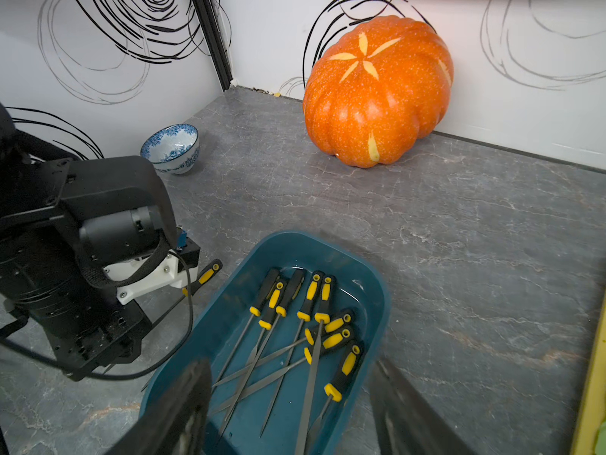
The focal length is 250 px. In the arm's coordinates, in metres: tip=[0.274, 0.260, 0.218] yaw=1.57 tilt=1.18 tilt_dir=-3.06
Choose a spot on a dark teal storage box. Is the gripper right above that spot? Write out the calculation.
Dark teal storage box: pixel (288, 250)
Spot straight below the gripper: (327, 425)
Error right in the picture ≈ -0.035 m
Error up in the picture ≈ 0.173 m
Picture right, in the arm's axes = (cos(yaw), sin(yaw)) = (cos(1.57), sin(1.57)) = (0.001, 1.000)
Picture up, in the arm's axes = (-sin(yaw), cos(yaw)) = (-1.000, 0.001)
Move = error right * picture right + error up * picture up = -0.035 * (0.001, 1.000) + 0.173 * (-1.000, 0.001) = (-0.173, -0.035) m
Target = tip + move = (0.274, 0.260) + (-0.173, -0.035) = (0.101, 0.225) m
Distance to move = sqrt((-0.173)^2 + (-0.035)^2) = 0.177 m
Lined up (within 0.02 m)? 0.177 >= 0.02, so no
